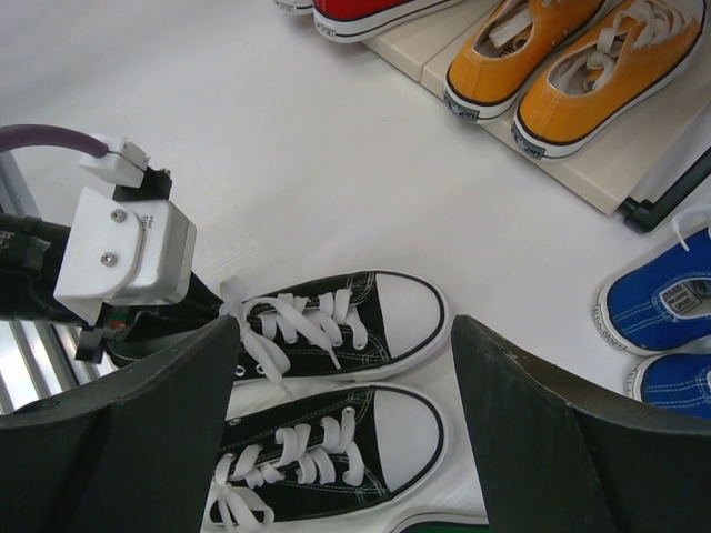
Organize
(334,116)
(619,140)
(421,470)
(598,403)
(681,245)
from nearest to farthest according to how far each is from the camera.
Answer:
(598,403)
(421,470)
(681,245)
(619,140)
(334,116)

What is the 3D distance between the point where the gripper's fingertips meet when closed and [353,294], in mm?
181

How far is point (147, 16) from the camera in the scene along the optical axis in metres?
0.511

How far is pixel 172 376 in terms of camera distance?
0.094 meters

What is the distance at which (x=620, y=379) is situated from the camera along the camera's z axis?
1.142 ft

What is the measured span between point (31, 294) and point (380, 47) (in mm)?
400

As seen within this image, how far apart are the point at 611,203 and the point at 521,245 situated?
8.5 cm

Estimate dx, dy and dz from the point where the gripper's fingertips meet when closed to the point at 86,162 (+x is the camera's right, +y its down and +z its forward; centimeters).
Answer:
(-10.2, -6.3, 2.1)

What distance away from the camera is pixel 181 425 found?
0.098m

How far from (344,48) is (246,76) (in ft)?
0.372

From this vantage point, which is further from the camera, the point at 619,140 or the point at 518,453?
the point at 619,140

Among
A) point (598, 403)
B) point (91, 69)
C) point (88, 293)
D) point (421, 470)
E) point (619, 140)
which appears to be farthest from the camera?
point (91, 69)

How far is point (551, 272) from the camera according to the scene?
38.2 centimetres

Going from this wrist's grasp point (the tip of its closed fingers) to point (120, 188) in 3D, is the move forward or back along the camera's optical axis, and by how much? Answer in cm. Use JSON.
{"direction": "forward", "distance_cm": 3.6}

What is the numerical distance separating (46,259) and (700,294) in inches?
15.78

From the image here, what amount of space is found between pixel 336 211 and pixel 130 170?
0.245 metres

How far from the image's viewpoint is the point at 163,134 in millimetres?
448

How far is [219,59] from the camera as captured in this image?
48.2 centimetres

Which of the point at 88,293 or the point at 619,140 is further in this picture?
the point at 619,140

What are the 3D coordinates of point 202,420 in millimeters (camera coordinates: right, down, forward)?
(-40, 39, 112)

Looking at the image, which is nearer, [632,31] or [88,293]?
[88,293]

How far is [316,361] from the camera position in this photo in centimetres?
31.1

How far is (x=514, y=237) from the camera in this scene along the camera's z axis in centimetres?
39.4

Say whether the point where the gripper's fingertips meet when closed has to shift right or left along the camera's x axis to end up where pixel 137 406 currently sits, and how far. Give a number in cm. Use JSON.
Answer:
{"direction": "left", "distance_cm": 3.6}

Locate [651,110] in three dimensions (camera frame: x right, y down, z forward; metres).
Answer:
(0.278, -0.150, 0.403)

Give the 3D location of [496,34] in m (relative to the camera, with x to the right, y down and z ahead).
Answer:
(0.122, -0.204, 0.373)

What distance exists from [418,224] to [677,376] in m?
0.227
